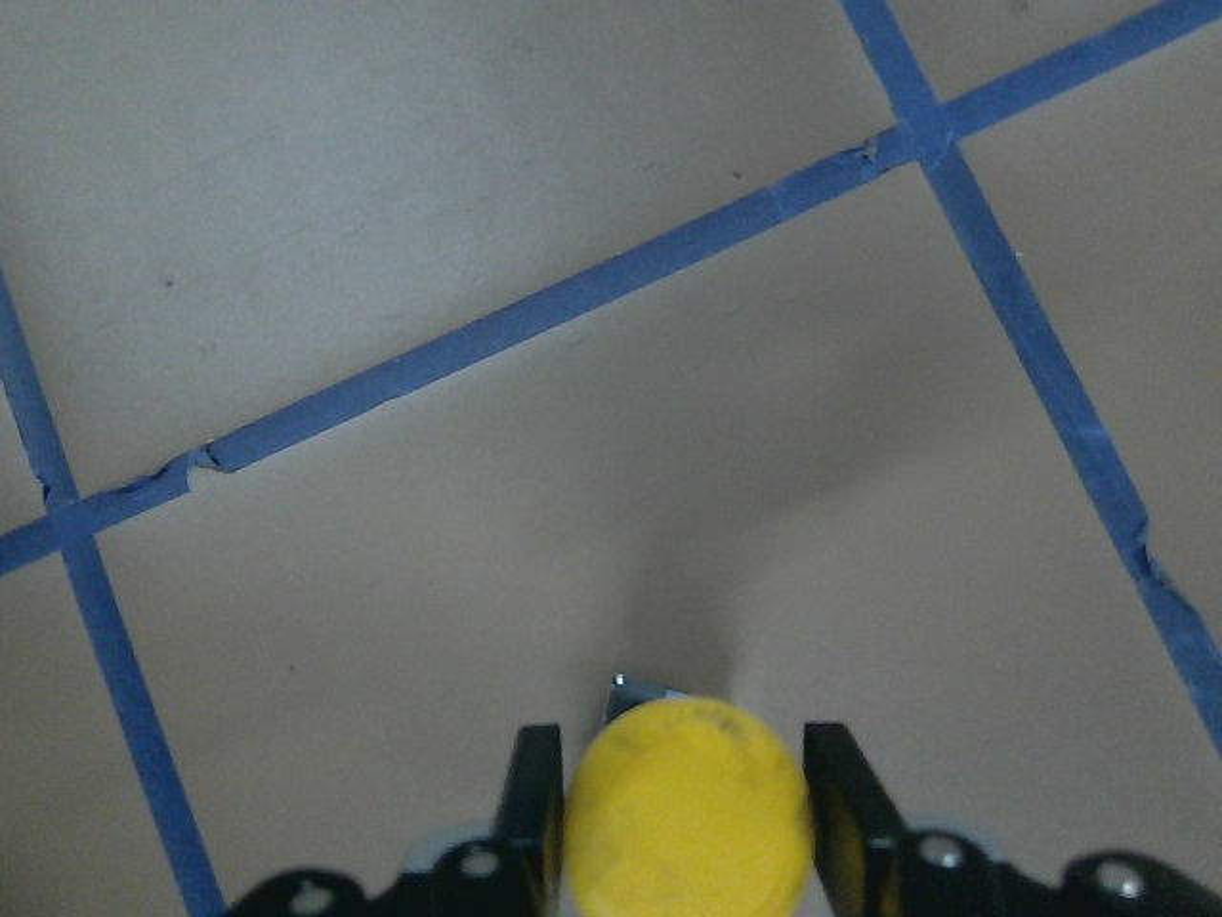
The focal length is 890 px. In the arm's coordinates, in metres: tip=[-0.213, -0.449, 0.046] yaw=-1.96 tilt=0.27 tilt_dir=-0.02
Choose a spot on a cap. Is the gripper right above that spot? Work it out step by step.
Cap: pixel (686, 810)
Where the gripper would land: (680, 778)
Error right in the picture ≈ 0.002 m
Error up in the picture ≈ -0.004 m
Picture right, in the arm's axes = (cos(yaw), sin(yaw)) = (cos(-1.96), sin(-1.96)) = (-0.379, -0.925)
Picture up, in the arm's axes = (-sin(yaw), cos(yaw)) = (0.925, -0.379)
Move = error right × picture right + error up × picture up = 0.002 × (-0.379, -0.925) + (-0.004) × (0.925, -0.379) = (-0.004, 0.000) m
Target = tip + move = (-0.213, -0.449) + (-0.004, 0.000) = (-0.217, -0.449) m
Length of the move = √((-0.004)² + 0.000²) = 0.004 m
Lined up (within 0.02 m)? 0.004 < 0.02, so yes
